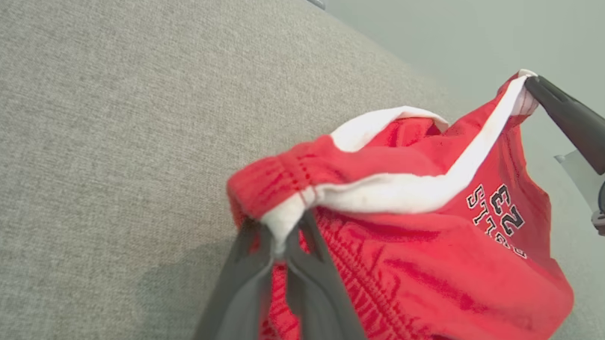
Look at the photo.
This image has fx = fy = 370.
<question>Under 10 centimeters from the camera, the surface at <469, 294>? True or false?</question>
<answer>False.</answer>
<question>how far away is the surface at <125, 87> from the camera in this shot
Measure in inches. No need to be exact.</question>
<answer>6 inches.</answer>
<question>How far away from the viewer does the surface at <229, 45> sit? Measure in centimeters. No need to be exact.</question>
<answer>22 centimeters.</answer>
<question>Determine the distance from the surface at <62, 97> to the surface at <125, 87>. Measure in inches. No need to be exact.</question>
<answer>1 inch.</answer>
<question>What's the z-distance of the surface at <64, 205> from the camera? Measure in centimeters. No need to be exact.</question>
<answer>12 centimeters.</answer>
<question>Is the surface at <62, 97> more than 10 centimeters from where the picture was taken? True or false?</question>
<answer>True.</answer>
